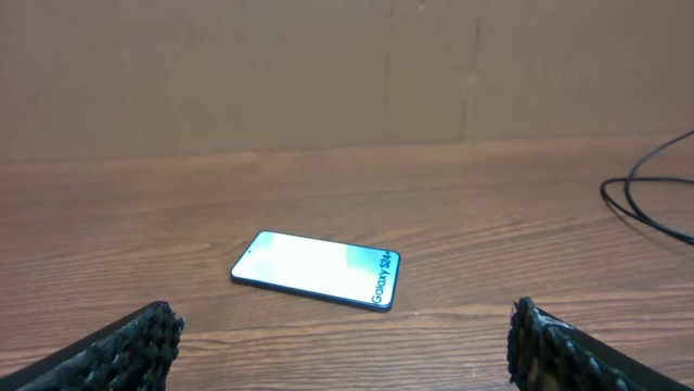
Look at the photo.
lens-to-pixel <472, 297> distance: 32.4 centimetres.
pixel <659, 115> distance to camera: 67.7 centimetres.
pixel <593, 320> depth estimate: 29.9 centimetres.
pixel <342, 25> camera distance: 53.6 centimetres.
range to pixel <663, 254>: 37.2 centimetres.
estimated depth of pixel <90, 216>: 44.1 centimetres.
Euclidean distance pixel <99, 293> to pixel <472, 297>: 34.9 centimetres.
